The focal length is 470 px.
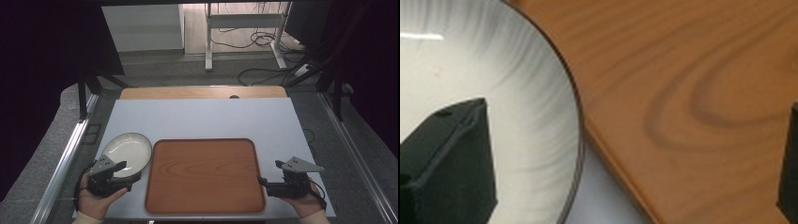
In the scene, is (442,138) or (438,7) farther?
(438,7)

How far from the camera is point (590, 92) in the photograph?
0.23 metres

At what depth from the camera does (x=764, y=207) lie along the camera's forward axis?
202 mm

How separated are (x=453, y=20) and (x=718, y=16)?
0.14 metres

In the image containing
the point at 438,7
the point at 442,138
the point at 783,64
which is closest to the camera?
the point at 442,138

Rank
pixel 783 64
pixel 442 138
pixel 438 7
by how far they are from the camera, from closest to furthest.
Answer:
pixel 442 138, pixel 438 7, pixel 783 64

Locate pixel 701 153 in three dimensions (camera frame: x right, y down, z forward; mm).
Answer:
(47, 19, 216)

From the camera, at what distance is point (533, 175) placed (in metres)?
0.19

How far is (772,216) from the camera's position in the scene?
0.20 metres

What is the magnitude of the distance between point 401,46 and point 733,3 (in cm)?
18.3

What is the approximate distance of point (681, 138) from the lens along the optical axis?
0.721ft

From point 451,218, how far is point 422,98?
0.467 feet

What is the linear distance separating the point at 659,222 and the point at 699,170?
1.44 inches

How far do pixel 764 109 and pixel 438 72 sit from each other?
15.8 cm

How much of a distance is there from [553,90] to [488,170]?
0.09m

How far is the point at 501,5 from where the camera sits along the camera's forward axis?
0.719 ft

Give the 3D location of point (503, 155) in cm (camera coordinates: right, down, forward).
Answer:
(-4.0, 1.9, 20.0)

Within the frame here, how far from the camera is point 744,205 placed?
0.20 meters

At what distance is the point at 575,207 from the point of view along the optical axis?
0.20m

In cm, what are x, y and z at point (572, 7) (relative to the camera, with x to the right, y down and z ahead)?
(-1.4, -5.7, 26.3)

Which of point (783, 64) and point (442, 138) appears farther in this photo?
point (783, 64)

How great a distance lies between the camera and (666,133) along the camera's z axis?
0.724 feet
